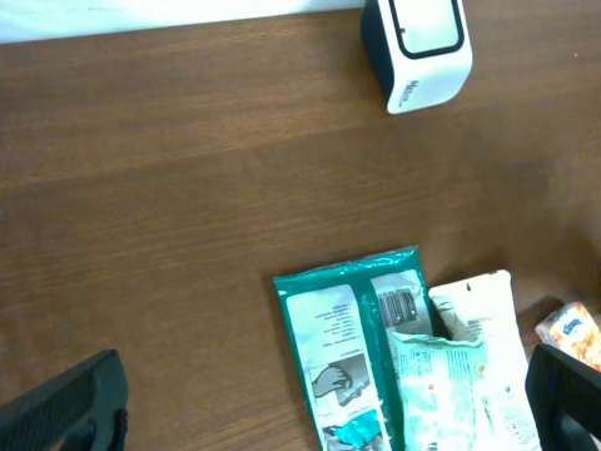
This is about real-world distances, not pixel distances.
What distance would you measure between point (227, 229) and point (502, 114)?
1.115 ft

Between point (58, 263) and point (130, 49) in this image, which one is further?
point (130, 49)

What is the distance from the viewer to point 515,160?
1.455 feet

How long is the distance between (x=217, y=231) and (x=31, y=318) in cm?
16.5

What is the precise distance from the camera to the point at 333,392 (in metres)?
0.337

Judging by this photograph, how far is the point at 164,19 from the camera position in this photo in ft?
1.410

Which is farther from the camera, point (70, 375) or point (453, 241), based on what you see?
point (453, 241)

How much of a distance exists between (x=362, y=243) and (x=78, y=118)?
0.296 meters

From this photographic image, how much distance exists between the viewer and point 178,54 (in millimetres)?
427

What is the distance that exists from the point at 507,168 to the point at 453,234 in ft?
0.355

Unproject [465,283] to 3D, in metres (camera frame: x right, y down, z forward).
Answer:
(0.156, 0.055, 0.374)

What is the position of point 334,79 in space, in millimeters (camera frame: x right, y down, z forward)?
(38, -159, 442)

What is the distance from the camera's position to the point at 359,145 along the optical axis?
1.393ft

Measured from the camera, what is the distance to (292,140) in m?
0.417

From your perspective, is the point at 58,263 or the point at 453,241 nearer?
the point at 58,263

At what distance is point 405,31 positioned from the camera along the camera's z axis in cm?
38.0

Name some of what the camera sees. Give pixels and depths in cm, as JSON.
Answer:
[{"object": "barcode", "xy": [397, 305], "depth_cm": 37.0}, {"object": "scanner", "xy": [418, 50], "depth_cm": 38.2}]

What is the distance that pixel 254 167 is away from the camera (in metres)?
0.405
